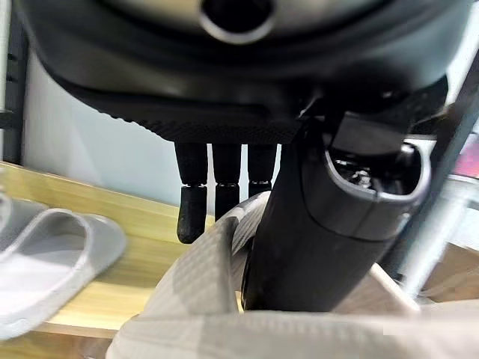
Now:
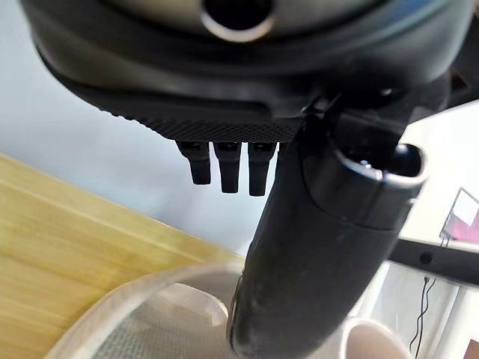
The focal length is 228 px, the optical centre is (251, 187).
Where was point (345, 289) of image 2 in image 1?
on the gripper
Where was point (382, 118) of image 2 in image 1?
on the gripper
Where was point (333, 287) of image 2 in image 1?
on the gripper
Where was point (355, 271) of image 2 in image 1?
on the gripper
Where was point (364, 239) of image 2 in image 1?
on the gripper
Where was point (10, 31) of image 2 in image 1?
hidden
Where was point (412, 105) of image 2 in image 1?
on the gripper
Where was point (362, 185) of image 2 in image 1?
on the gripper
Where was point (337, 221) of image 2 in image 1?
on the gripper
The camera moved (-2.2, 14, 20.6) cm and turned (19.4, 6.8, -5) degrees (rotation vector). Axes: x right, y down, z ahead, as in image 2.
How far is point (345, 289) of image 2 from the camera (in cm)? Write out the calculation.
In image 1: it moves with the camera, so can't triangulate
Estimated depth ≈ 6.8 cm
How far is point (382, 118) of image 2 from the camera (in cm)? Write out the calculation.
In image 1: it moves with the camera, so can't triangulate
Estimated depth ≈ 5.0 cm
